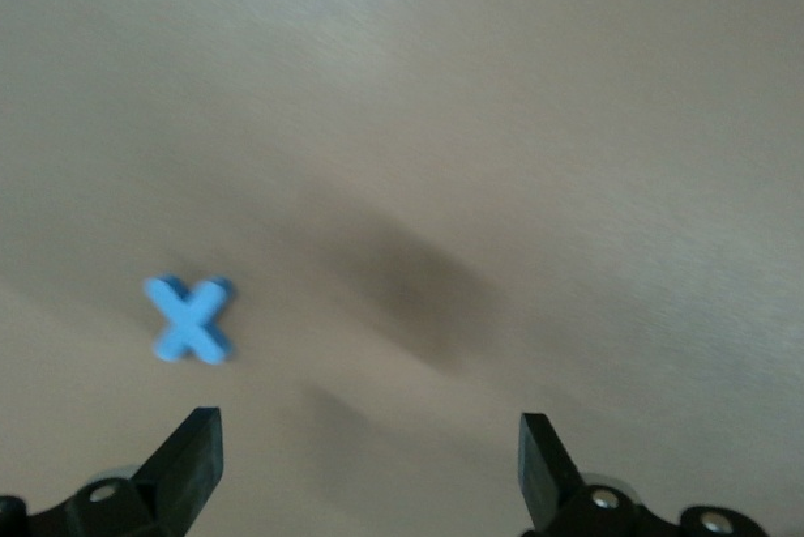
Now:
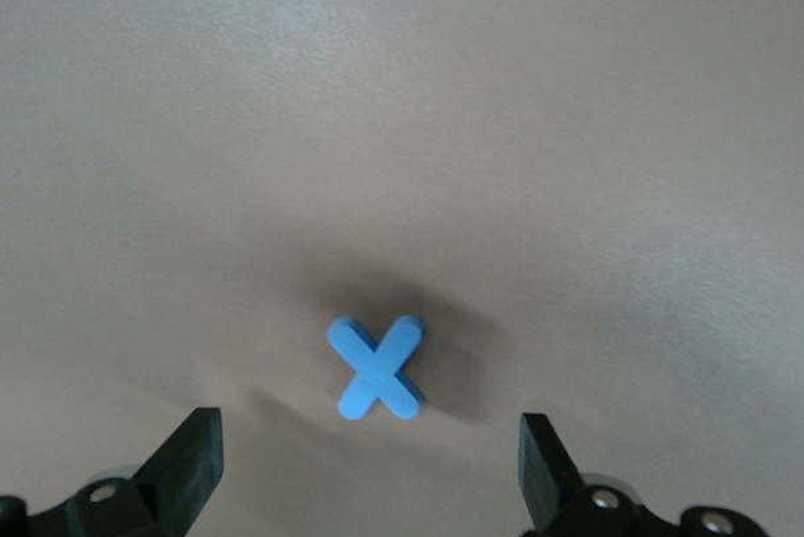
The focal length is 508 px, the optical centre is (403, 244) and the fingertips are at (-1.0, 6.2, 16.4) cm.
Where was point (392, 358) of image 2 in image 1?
[200, 312]
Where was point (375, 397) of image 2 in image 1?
[183, 343]
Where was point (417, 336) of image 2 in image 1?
[220, 294]
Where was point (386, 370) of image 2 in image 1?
[195, 321]
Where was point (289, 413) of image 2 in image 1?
[118, 352]
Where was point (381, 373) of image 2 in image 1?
[189, 322]
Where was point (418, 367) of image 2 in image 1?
[229, 322]
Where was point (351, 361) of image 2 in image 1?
[163, 311]
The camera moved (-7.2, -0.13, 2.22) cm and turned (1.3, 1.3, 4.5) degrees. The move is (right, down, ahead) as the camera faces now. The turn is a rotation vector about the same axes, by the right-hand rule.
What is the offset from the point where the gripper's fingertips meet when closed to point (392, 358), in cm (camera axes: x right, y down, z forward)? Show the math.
Same point in image 1: (200, 312)
Lens distortion: small
Corrected for the turn = (200, 312) rotated by (-1.3, -1.3, -4.5) degrees = (192, 341)
Parallax in x = 192 - 392 = -200 px
Pixels from centre = 192 - 403 = -211 px
Depth = (focal length * move right - pixels from centre * move ahead) / parallax = (508 * (-7.2) - (-211) * 2.22) / (-200) = (-3657.6 - (-468.42)) / (-200) = -3189.18 / (-200) = 15.9 cm
Right of the camera = (x - centre x) * depth / focal length = (392 - 403) * 15.9 / 508 = -0.3 cm
Down from the camera = (y - centre y) * depth / focal length = (358 - 244) * 15.9 / 508 = 3.6 cm
Offset = (right, down, depth) - fingertips = (-0.3, 3.6, 15.9) - (-1.0, 6.2, 16.4) = (0.7, -2.6, -0.5) cm
Is that point where the fingertips would close? no
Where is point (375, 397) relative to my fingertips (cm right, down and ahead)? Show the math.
Same point in image 1: (183, 343)
Lens distortion: small
Corrected for the turn = (183, 343) rotated by (-1.3, -1.3, -4.5) degrees = (177, 374)
Parallax in x = 177 - 375 = -198 px
Pixels from centre = 177 - 403 = -226 px
Depth = (focal length * move right - pixels from centre * move ahead) / parallax = (508 * (-7.2) - (-226) * 2.22) / (-198) = (-3657.6 - (-501.72)) / (-198) = -3155.88 / (-198) = 15.9 cm
Right of the camera = (x - centre x) * depth / focal length = (375 - 403) * 15.9 / 508 = -0.9 cm
Down from the camera = (y - centre y) * depth / focal length = (397 - 244) * 15.9 / 508 = 4.8 cm
Offset = (right, down, depth) - fingertips = (-0.9, 4.8, 15.9) - (-1.0, 6.2, 16.4) = (0.1, -1.4, -0.5) cm
Is that point where the fingertips would close? maybe
